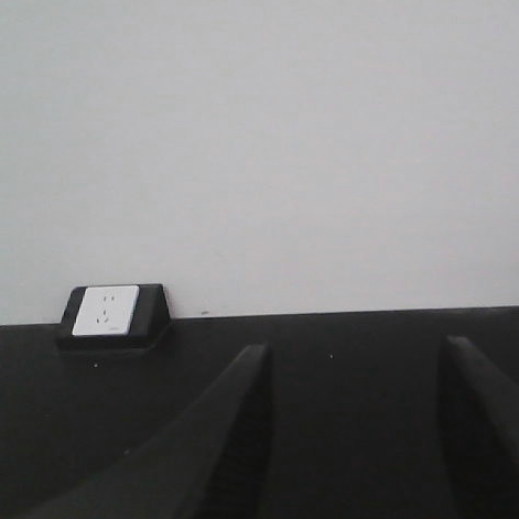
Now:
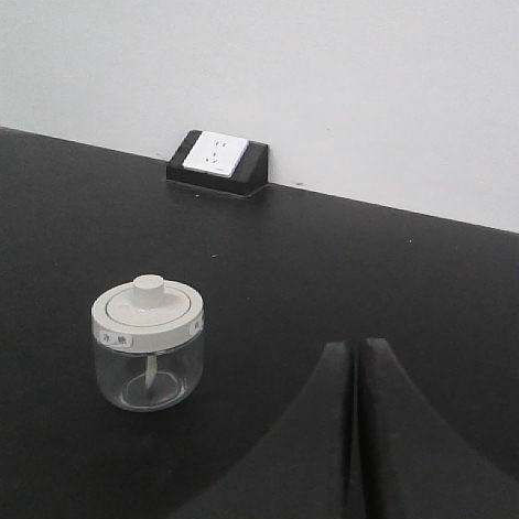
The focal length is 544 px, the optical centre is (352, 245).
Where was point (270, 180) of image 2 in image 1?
[173, 316]
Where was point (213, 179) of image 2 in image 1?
[108, 340]
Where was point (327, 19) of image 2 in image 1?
[189, 154]
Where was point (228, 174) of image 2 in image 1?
[124, 332]
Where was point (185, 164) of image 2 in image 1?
[75, 332]
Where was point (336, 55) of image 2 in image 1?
[208, 185]
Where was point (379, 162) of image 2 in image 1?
[280, 274]
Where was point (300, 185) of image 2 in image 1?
[206, 314]
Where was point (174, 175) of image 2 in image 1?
[66, 346]
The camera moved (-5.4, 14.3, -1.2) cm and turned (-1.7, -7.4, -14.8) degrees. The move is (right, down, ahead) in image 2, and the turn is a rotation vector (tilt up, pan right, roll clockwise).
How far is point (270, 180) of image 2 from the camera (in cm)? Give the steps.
Match in image 1: (173, 316)
Lens distortion: small
Without the rotation = (173, 316) rotated by (1.7, 7.4, 14.8) degrees = (238, 260)
Shift in y = 260 - 180 = 80 px
Pixels from centre = 260 - 245 = 15 px
Depth = (focal length * move down - pixels from centre * move ahead) / shift = (544 * 14.3 - 15 * (-1.2)) / 80 = (7779.2 - (-18)) / 80 = 7797.2 / 80 = 97.5 cm
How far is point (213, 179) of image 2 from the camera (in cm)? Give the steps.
Match in image 1: (108, 340)
Lens distortion: small
Without the rotation = (108, 340) rotated by (1.7, 7.4, 14.8) degrees = (175, 266)
Shift in y = 266 - 179 = 87 px
Pixels from centre = 266 - 245 = 21 px
Depth = (focal length * move down - pixels from centre * move ahead) / shift = (544 * 14.3 - 21 * (-1.2)) / 87 = (7779.2 - (-25.2)) / 87 = 7804.4 / 87 = 89.7 cm
